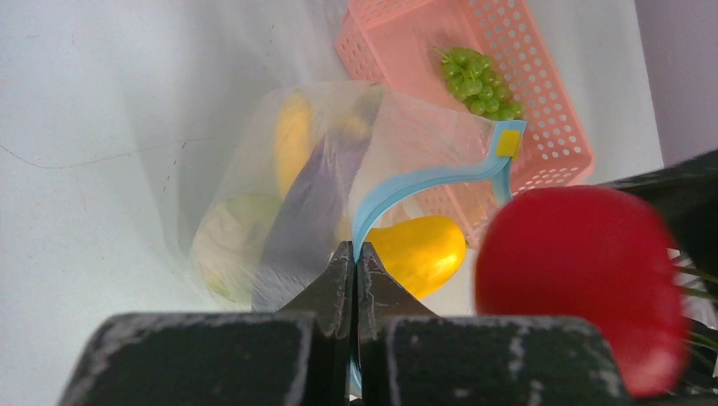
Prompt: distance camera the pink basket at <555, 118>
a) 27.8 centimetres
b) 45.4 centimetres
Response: b

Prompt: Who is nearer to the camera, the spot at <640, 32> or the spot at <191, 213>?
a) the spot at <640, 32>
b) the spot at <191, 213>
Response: b

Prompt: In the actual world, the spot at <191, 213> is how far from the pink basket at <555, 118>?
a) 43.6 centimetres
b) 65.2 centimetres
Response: a

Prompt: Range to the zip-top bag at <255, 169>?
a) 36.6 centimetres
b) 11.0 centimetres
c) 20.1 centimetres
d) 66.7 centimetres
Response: a

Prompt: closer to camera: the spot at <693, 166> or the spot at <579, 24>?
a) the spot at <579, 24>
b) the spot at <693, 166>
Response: b

